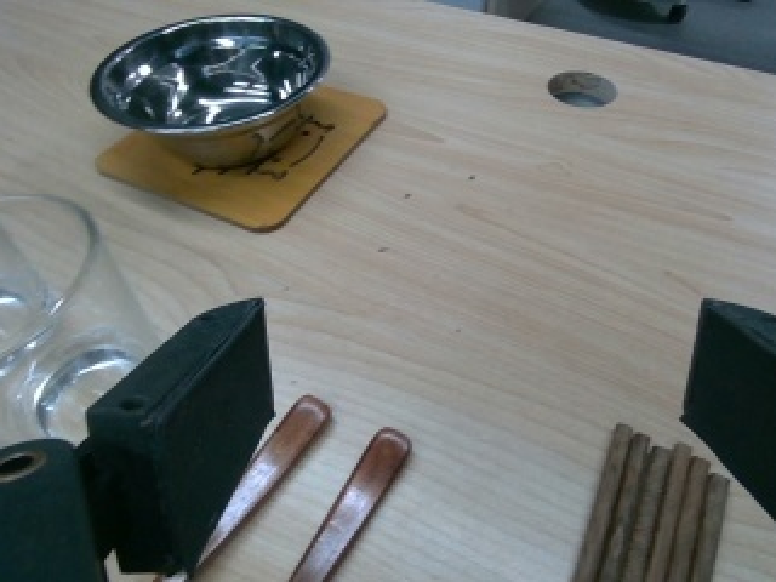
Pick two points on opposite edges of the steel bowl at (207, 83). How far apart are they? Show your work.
True size: about 12.2 cm
Edge pixels: (90, 90), (311, 90)
Size in pixels = 311 - 90 = 221 px
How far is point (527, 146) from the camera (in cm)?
33.6
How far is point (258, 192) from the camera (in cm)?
30.3
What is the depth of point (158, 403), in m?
0.065
